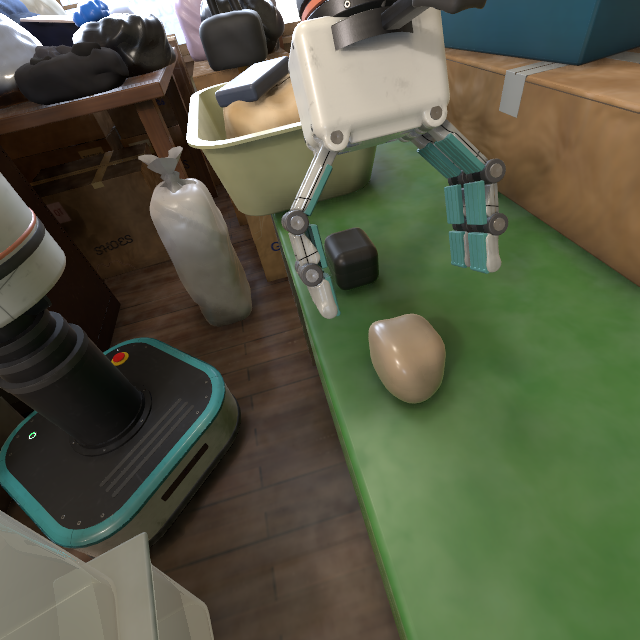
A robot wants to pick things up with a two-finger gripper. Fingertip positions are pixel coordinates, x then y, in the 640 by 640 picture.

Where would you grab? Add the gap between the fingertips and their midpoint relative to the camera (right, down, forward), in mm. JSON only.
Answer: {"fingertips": [[355, 356], [457, 363]], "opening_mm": 81, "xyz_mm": [69, 33, 286]}

